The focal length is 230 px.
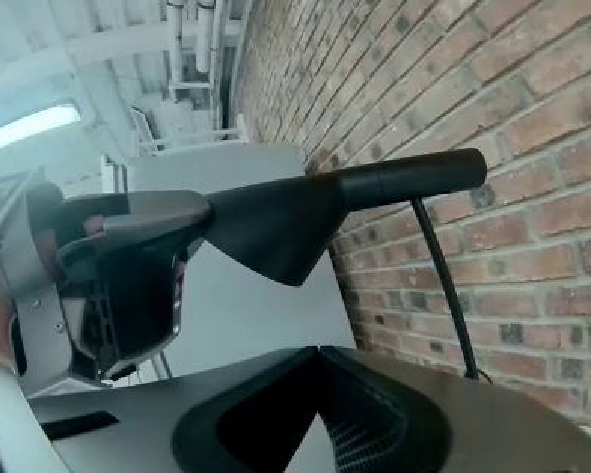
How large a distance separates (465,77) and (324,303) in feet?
1.880

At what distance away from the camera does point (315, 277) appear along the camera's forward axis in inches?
23.56

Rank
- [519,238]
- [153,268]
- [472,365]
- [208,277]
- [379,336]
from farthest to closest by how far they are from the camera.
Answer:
1. [379,336]
2. [208,277]
3. [519,238]
4. [472,365]
5. [153,268]

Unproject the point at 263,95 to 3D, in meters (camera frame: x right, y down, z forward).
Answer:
(-0.175, -0.701, 1.033)

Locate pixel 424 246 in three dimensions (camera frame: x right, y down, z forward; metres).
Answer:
(0.248, 0.020, 0.397)

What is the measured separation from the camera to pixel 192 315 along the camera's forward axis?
492 millimetres

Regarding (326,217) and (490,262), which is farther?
(490,262)

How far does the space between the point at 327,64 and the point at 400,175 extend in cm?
54.0

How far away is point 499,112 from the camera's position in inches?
8.34

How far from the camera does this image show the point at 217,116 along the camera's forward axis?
1.790m

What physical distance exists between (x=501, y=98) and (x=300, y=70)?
641mm

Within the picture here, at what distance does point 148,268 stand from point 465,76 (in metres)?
0.442

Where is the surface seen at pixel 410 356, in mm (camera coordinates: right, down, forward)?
(282, 304, 487)

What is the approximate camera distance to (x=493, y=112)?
8.65 inches

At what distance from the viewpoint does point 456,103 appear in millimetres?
267

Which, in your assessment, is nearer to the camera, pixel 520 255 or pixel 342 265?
pixel 520 255

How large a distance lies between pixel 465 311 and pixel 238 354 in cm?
49.0

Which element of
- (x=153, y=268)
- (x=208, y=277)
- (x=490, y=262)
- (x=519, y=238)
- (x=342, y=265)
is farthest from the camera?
(x=342, y=265)

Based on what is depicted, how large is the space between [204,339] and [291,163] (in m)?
0.513

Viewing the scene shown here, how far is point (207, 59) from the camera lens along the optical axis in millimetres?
1180

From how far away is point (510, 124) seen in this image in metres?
0.204

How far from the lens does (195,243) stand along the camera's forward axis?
176 millimetres

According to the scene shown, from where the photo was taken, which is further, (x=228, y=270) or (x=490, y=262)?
(x=228, y=270)
